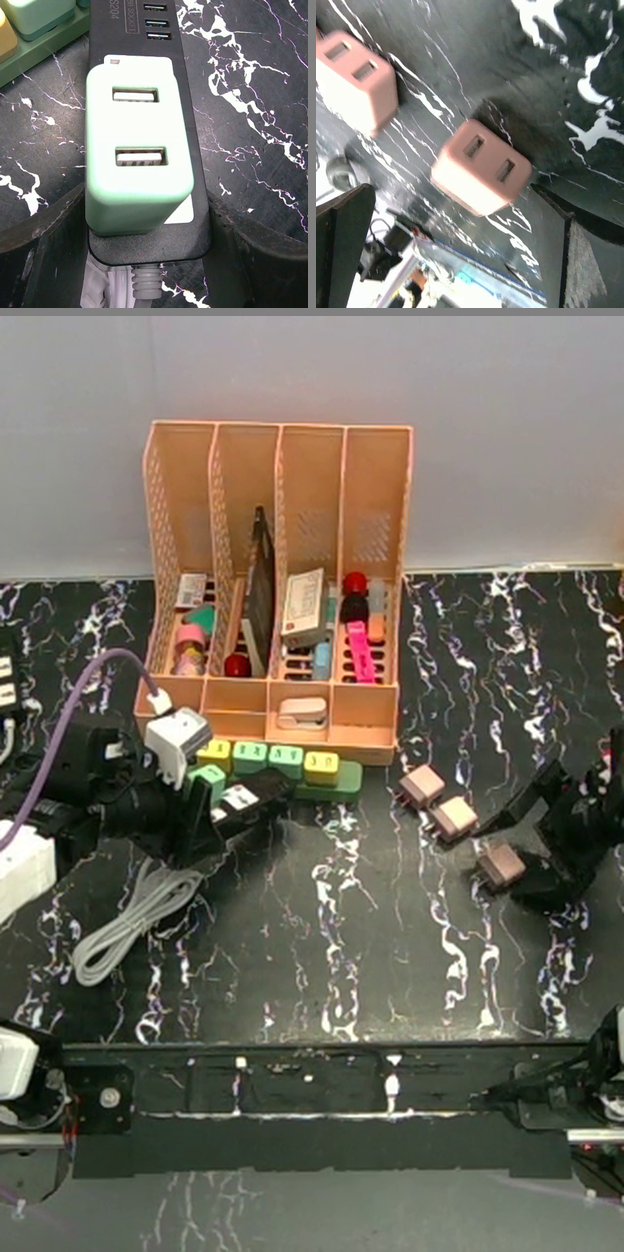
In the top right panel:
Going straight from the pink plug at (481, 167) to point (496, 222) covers 5.2 in.
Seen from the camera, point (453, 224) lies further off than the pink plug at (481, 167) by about 9.2 in.
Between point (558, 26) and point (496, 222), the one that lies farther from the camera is point (496, 222).
